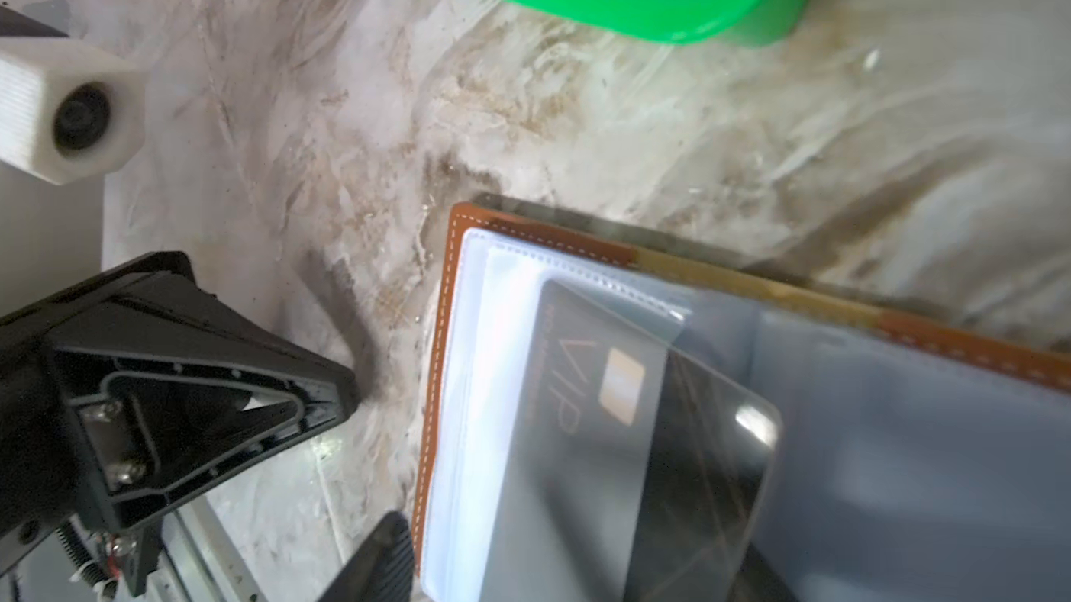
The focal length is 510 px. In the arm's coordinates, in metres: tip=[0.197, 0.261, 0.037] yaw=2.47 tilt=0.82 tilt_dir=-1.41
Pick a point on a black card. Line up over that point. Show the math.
Black card: at (626, 465)
Where the gripper would land: (573, 530)
Gap right in the picture ≈ 0.012 m
Gap up in the picture ≈ 0.015 m
Picture right, in the arm's axes = (cos(yaw), sin(yaw)) = (cos(2.47), sin(2.47)) = (-0.783, 0.622)
Picture up, in the arm's axes = (-sin(yaw), cos(yaw)) = (-0.622, -0.783)
Move = gap right × picture right + gap up × picture up = 0.012 × (-0.783, 0.622) + 0.015 × (-0.622, -0.783) = (-0.019, -0.004) m
Goal = tip + move = (0.197, 0.261) + (-0.019, -0.004) = (0.178, 0.257) m
Distance to move = √((-0.019)² + (-0.004)²) = 0.019 m
Lined up to begin with (within 0.02 m)? 0.019 < 0.02, so yes
